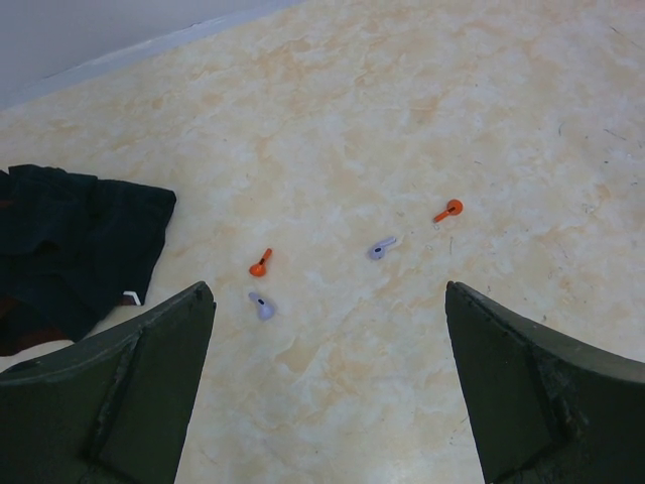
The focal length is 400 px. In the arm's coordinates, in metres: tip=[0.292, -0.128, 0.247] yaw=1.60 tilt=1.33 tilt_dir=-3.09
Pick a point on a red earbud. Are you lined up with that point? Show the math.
Red earbud: at (260, 264)
Going straight down, the gripper lands at: (359, 376)
Error right in the image ≈ -0.095 m
Error up in the image ≈ 0.106 m
Image right, in the arm's axes = (cos(yaw), sin(yaw)) = (cos(1.60), sin(1.60)) = (-0.029, 1.000)
Image up, in the arm's axes = (-sin(yaw), cos(yaw)) = (-1.000, -0.029)
Move = error right × image right + error up × image up = -0.095 × (-0.029, 1.000) + 0.106 × (-1.000, -0.029) = (-0.103, -0.098) m
New position = tip + move = (0.292, -0.128) + (-0.103, -0.098) = (0.189, -0.226) m
Distance to move = √((-0.103)² + (-0.098)²) = 0.142 m
Lined up (within 0.02 m)? 0.142 ≥ 0.02, so no
